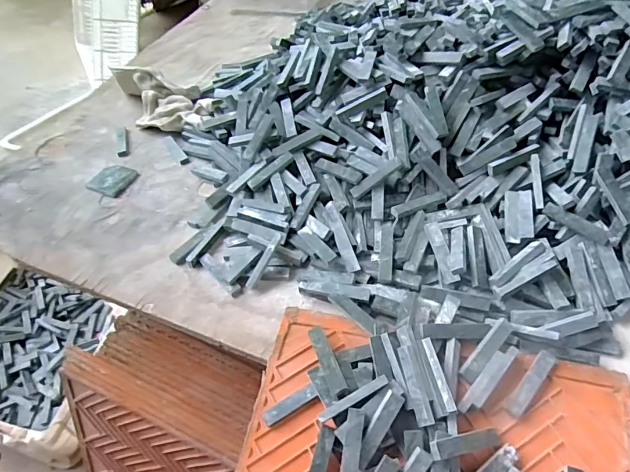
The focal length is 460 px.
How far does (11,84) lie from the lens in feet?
4.521

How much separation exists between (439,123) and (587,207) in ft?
0.552

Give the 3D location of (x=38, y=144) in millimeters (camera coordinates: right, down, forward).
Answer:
(-370, -122, 612)

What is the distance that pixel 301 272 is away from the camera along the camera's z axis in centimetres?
47.5

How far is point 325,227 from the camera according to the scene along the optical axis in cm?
48.1

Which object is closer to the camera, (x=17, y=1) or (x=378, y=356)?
(x=378, y=356)

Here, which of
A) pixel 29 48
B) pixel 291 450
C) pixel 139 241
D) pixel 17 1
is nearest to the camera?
pixel 291 450

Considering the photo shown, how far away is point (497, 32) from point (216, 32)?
0.489 meters

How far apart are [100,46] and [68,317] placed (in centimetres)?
75.7

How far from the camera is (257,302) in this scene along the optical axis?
460 mm

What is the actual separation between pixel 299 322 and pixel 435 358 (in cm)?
12.6

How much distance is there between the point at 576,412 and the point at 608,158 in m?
0.247

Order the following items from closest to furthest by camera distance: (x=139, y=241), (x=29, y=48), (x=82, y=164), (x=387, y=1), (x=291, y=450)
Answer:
(x=291, y=450)
(x=139, y=241)
(x=82, y=164)
(x=387, y=1)
(x=29, y=48)

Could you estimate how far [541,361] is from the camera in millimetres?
383

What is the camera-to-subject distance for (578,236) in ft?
1.426

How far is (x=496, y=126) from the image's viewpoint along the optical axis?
498 mm

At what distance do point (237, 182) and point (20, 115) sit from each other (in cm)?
111.7

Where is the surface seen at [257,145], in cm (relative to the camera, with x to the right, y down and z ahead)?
(-6.8, -10.7, 54.1)

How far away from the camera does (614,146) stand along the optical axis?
0.451 m

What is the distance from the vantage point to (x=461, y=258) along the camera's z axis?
422 mm

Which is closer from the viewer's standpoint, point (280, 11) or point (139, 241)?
point (139, 241)

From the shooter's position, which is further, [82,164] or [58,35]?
[58,35]

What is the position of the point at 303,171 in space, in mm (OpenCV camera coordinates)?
(-13, -74, 526)
